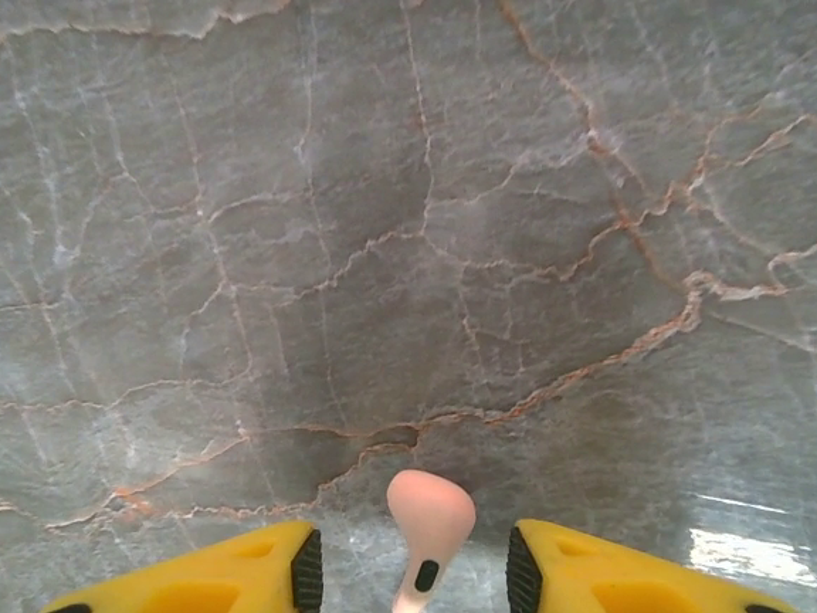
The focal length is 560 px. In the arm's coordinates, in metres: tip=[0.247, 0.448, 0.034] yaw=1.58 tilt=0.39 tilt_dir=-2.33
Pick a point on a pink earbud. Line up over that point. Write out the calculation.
Pink earbud: at (424, 532)
Going straight down, the gripper lands at: (420, 534)
Gap right in the picture ≈ 0.001 m
Gap up in the picture ≈ 0.000 m
Picture right, in the arm's axes = (cos(yaw), sin(yaw)) = (cos(1.58), sin(1.58)) = (-0.009, 1.000)
Picture up, in the arm's axes = (-sin(yaw), cos(yaw)) = (-1.000, -0.009)
Move = gap right × picture right + gap up × picture up = 0.001 × (-0.009, 1.000) + 0.000 × (-1.000, -0.009) = (0.000, 0.001) m
Goal = tip + move = (0.247, 0.448) + (0.000, 0.001) = (0.247, 0.449) m
Length of the move = √(0.000² + 0.001²) = 0.001 m
Already lined up (within 0.02 m)? 0.001 < 0.02, so yes
